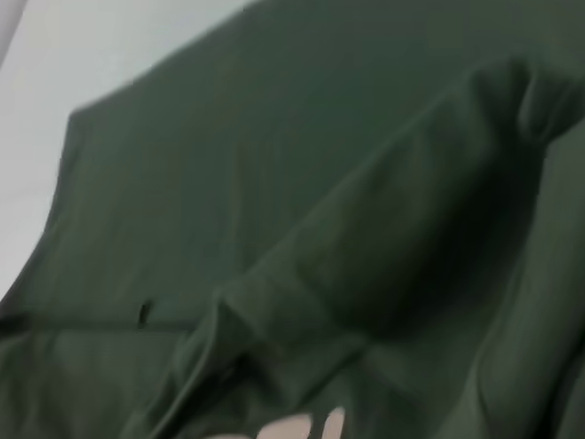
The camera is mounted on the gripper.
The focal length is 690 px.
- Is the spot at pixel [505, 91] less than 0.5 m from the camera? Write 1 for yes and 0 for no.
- 1
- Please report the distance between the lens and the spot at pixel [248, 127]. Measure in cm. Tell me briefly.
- In camera coordinates, the spot at pixel [248, 127] has a depth of 46 cm.
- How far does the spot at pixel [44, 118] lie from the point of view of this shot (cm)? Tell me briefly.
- Along the camera's viewing axis, the spot at pixel [44, 118] is 72 cm out.
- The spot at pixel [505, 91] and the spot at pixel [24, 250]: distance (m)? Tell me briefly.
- Going straight from the spot at pixel [505, 91] to the spot at pixel [24, 250] covers 0.46 m.
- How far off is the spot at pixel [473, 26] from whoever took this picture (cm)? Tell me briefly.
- The depth of the spot at pixel [473, 26] is 36 cm.
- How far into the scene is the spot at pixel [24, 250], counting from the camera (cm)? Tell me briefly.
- The camera is separated from the spot at pixel [24, 250] by 62 cm.
